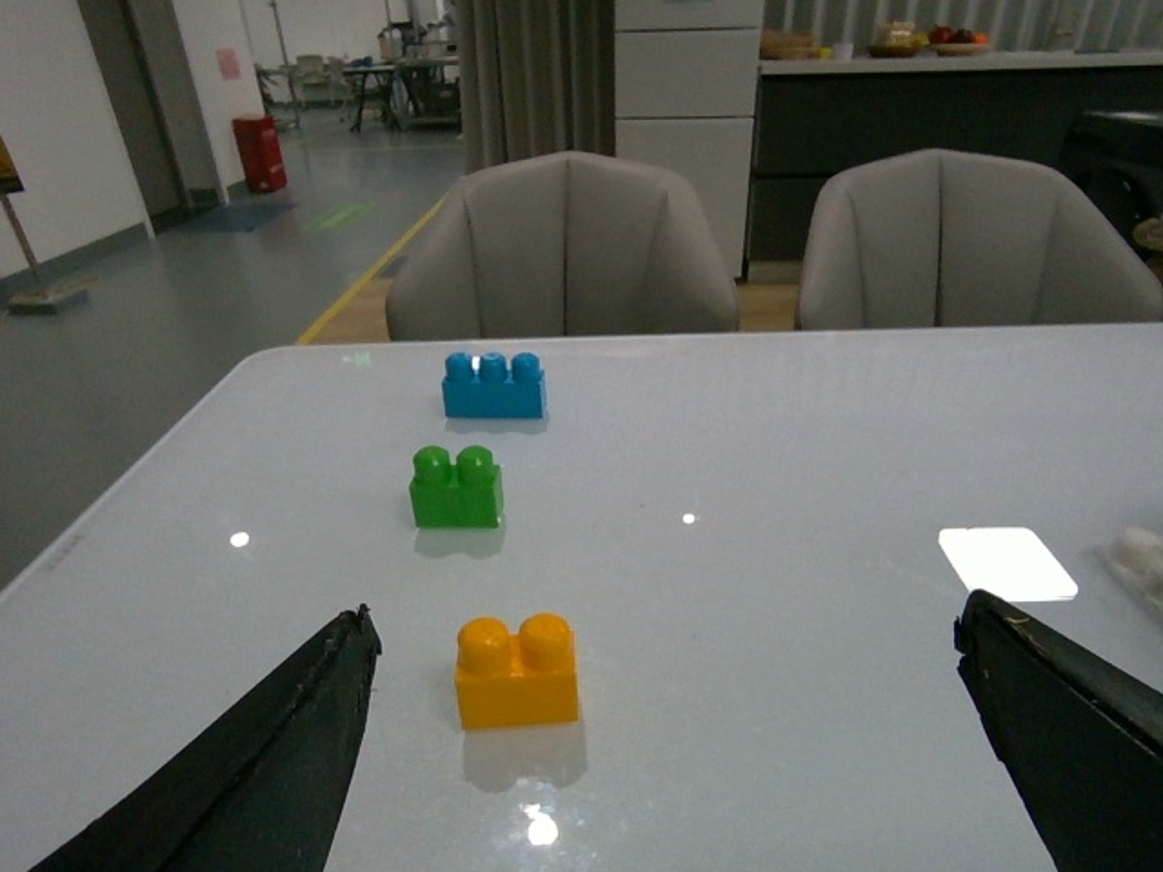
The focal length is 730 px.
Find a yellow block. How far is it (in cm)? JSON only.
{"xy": [518, 671], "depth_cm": 37.4}
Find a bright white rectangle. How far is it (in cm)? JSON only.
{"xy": [1007, 564], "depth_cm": 49.2}
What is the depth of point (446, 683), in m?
0.418
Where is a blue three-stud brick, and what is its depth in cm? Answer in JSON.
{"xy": [491, 384], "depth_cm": 69.3}
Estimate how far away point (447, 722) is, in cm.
39.5
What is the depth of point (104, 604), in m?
0.497
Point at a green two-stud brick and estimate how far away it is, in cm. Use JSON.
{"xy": [457, 491], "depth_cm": 53.4}
